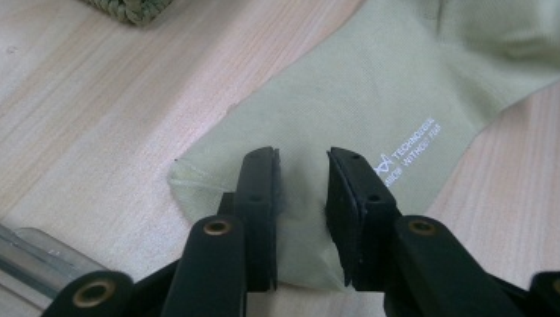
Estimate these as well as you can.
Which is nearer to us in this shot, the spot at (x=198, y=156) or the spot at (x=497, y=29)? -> the spot at (x=198, y=156)
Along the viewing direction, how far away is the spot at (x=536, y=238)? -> 127 millimeters
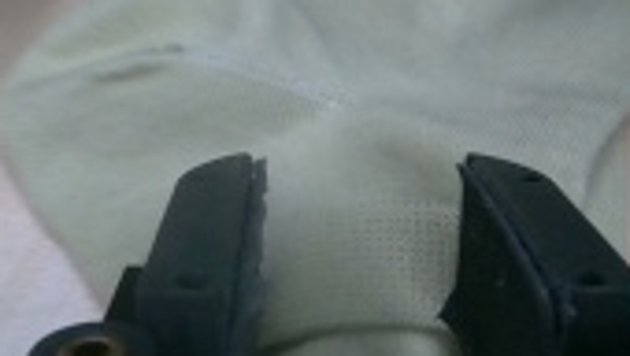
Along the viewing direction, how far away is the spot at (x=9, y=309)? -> 117 millimeters
